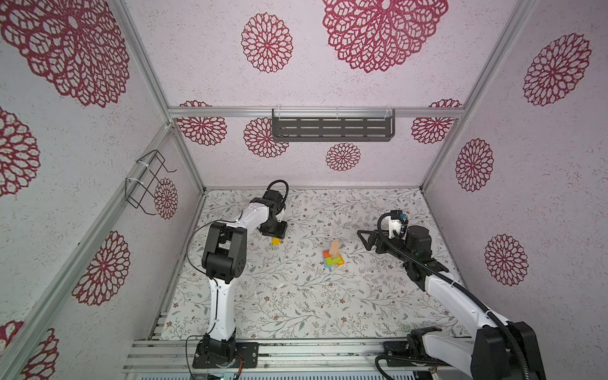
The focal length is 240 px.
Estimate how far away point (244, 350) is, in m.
0.765
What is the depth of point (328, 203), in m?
1.178
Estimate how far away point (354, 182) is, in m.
1.279
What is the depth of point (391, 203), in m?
1.186
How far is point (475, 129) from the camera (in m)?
0.931
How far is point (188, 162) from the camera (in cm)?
112.0
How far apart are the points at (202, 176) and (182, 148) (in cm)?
20.0
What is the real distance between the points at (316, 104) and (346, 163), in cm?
34.7
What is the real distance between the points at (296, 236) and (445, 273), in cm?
60.1
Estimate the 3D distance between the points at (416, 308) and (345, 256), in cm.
31.4
